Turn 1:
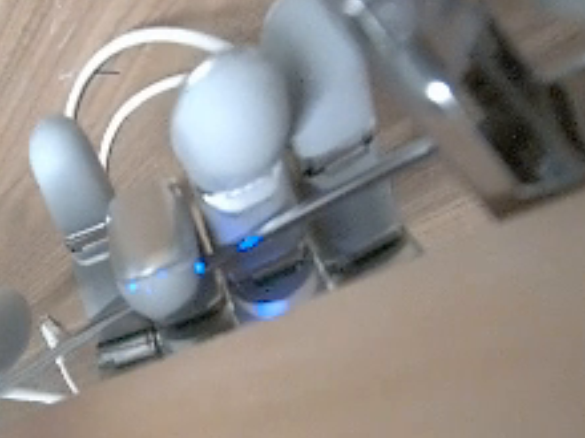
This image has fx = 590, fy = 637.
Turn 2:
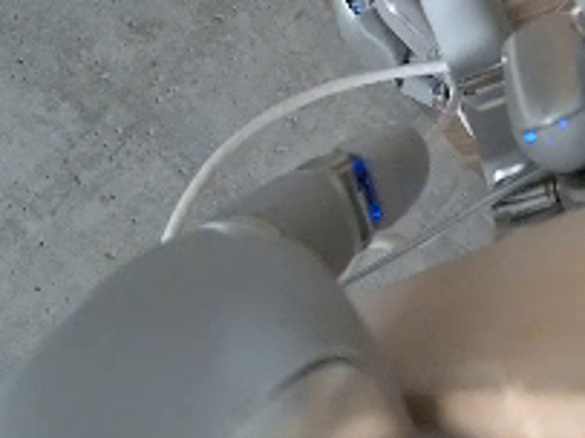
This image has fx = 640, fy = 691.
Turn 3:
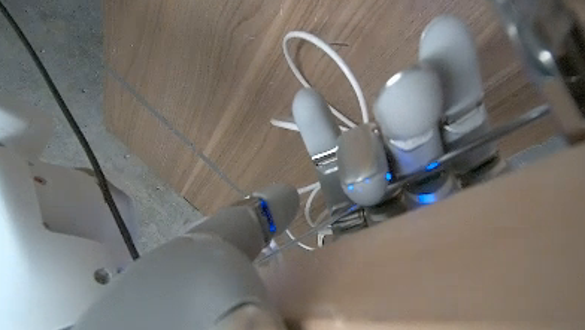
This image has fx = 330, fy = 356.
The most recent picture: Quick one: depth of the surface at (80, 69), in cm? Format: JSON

{"estimate_cm": 84.3}

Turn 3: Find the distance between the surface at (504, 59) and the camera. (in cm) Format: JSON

{"estimate_cm": 25.4}

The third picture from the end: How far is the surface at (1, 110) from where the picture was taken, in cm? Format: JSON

{"estimate_cm": 33.5}

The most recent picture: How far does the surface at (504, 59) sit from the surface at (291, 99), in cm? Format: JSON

{"estimate_cm": 23.8}

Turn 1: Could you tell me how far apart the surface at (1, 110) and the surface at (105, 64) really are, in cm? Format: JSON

{"estimate_cm": 8.7}

